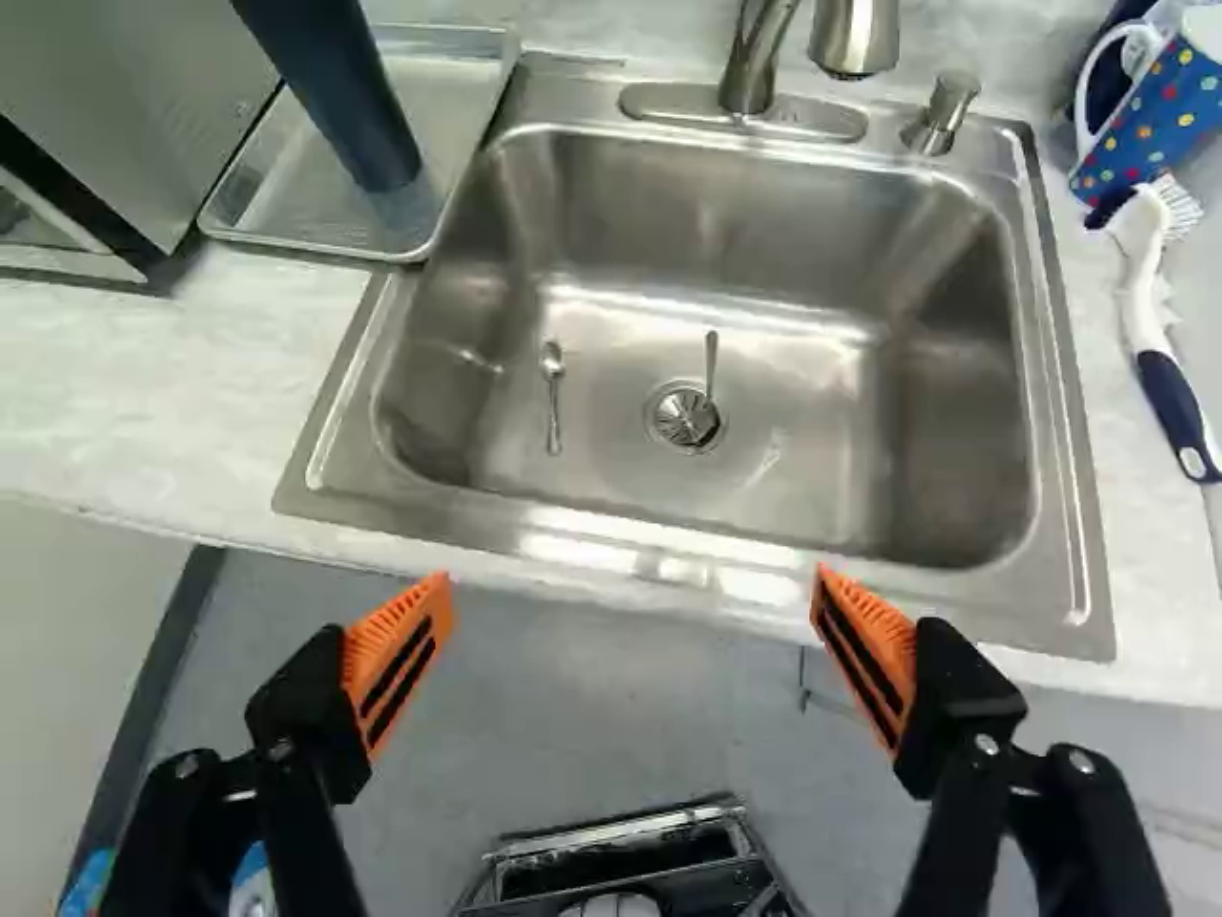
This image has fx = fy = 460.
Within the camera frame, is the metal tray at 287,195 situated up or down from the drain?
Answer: Up
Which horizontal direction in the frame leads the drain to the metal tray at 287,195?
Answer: Left
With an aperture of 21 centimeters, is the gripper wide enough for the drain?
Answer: Yes
